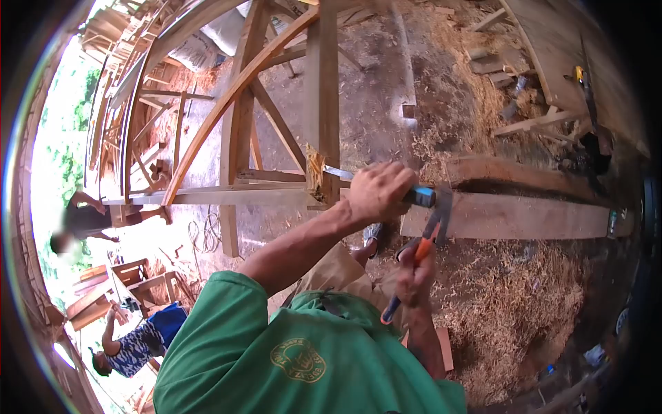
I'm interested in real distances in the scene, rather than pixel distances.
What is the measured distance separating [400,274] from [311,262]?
0.154 meters

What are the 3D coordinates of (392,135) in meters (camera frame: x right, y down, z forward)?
(0.371, -0.475, 1.230)

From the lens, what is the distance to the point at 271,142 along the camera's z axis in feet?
4.954

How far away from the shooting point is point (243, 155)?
678mm

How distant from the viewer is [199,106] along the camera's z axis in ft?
5.143

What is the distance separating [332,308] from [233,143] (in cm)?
59.4

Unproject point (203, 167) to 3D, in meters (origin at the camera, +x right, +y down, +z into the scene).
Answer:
(-1.215, -0.412, 1.691)

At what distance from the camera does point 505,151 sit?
1.047 metres

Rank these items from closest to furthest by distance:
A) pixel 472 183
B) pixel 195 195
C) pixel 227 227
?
1. pixel 195 195
2. pixel 227 227
3. pixel 472 183

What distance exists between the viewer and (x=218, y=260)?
1.739 metres

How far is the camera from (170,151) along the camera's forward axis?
6.342 feet

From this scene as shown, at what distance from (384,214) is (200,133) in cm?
47.8

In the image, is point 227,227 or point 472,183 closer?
point 227,227

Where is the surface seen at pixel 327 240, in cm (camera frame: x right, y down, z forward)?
(-0.9, 4.7, 34.1)

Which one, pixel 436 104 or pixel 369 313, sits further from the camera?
pixel 436 104

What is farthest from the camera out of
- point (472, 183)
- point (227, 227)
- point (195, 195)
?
point (472, 183)

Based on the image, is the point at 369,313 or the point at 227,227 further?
the point at 227,227

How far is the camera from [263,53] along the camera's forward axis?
0.364m

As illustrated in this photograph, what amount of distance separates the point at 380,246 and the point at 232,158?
39.68 inches

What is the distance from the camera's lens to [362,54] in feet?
4.024

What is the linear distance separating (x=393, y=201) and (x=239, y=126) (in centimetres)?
60.2

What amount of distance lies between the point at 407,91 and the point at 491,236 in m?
1.032

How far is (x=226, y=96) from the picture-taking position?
1.308 feet
